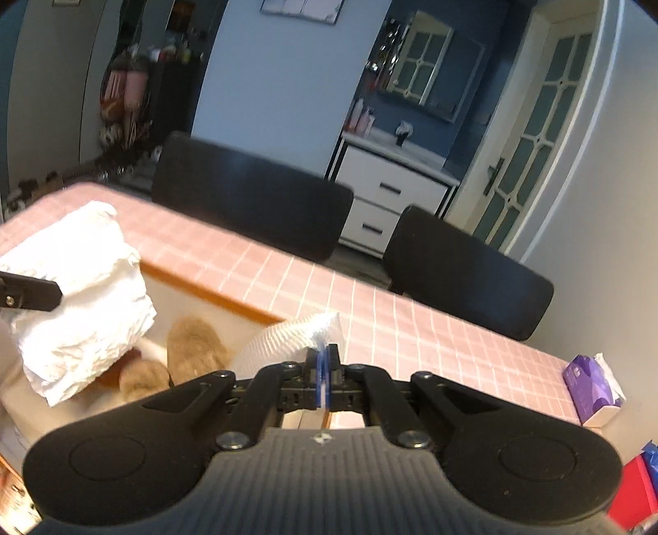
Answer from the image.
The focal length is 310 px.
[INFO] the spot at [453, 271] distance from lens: 0.595m.
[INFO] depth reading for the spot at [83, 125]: 1.696m.
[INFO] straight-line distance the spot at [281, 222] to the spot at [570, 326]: 0.795m.
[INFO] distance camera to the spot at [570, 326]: 0.639m.
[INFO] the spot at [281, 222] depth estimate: 0.578m.
